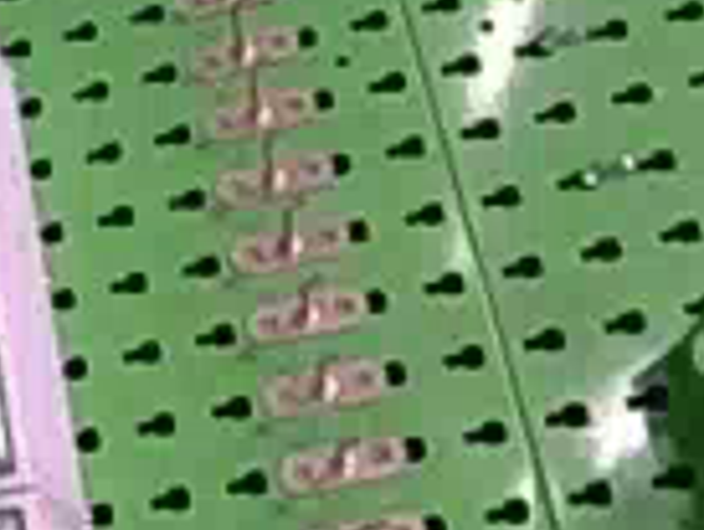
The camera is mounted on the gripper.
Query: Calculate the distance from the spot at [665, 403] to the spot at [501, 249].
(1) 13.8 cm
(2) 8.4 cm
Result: (1)
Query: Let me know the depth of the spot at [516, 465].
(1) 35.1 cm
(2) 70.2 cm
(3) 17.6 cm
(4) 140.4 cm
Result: (2)
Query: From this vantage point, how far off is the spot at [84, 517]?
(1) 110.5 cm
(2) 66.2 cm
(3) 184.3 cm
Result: (2)
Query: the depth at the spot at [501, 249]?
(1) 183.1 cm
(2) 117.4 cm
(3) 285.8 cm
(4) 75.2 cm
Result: (4)
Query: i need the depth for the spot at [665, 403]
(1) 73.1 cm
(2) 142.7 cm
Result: (1)
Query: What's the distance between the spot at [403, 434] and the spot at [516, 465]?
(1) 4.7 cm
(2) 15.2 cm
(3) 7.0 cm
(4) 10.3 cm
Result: (3)
